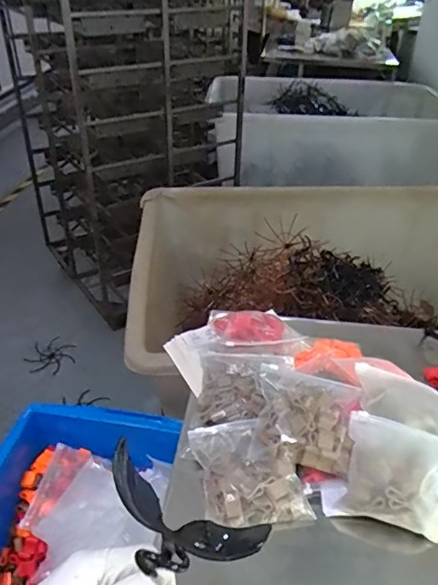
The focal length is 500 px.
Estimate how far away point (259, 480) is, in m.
0.637
